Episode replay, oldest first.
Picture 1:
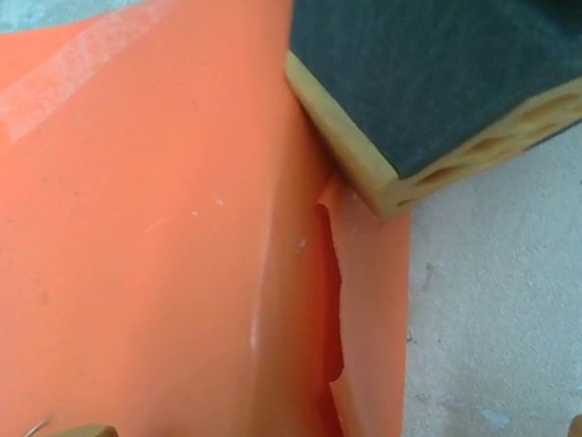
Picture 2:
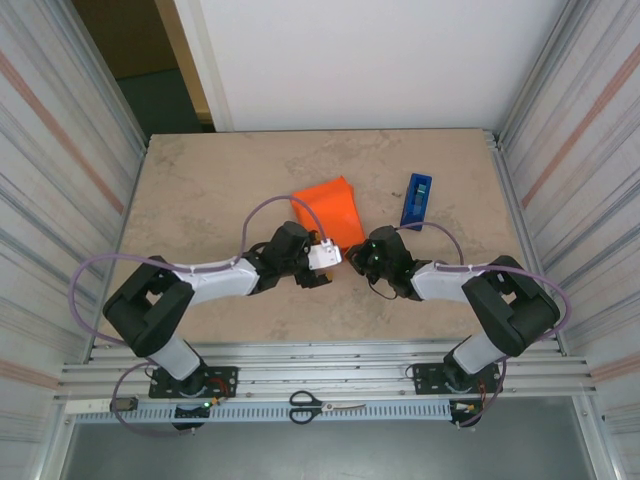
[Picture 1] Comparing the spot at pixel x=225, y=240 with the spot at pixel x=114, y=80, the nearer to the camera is the spot at pixel x=225, y=240.
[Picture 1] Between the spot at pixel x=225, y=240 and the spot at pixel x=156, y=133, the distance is 1.5 in.
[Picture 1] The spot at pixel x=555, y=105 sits 2.9 in from the camera.
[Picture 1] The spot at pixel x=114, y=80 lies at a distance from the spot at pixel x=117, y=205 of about 1.4 in.
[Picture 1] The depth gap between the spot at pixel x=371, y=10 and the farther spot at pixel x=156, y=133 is 1.8 in.
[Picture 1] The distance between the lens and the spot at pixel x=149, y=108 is 5.2 in.
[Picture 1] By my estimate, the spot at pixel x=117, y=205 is 5.0 in from the camera.
